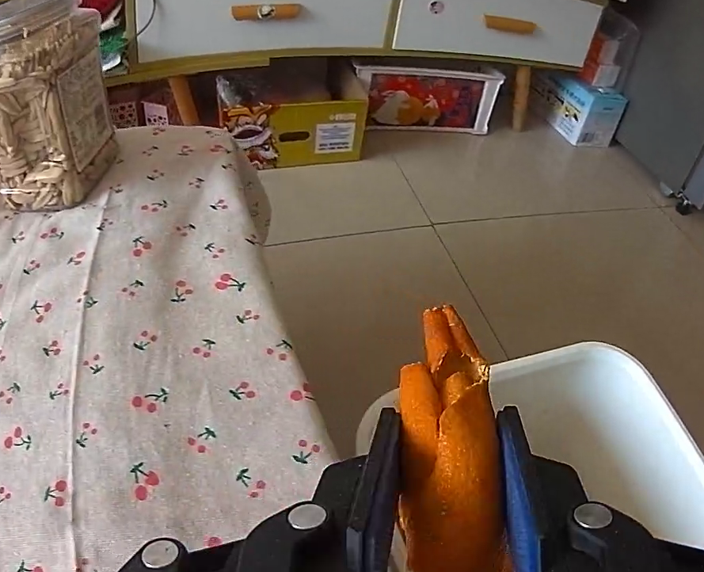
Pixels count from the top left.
Between point (166, 418) and point (238, 229), how much farther out is the latter? A rough figure will do.

103 mm

Range to point (473, 62)? A rough figure will do.

996 mm

How far back from the lens is point (294, 93)? A rough figure will do.

963 mm

i need the depth for point (485, 318)
A rough figure will do.

701 mm

What's the depth to point (168, 304)? A rough figure will do.

267 mm

distance point (675, 192) and point (294, 93)
A rough figure will do.

913 mm

